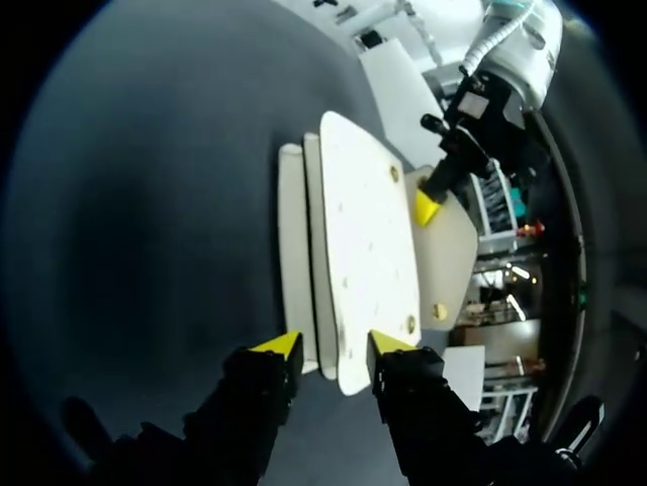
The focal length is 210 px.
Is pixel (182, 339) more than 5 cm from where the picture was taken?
yes
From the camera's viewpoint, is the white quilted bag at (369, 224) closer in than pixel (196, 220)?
no
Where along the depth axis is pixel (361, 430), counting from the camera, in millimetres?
about 207 mm
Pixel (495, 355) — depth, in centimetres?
about 300.3 cm
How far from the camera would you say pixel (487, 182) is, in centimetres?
about 199.7 cm
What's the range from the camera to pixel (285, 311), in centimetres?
about 15.0 cm
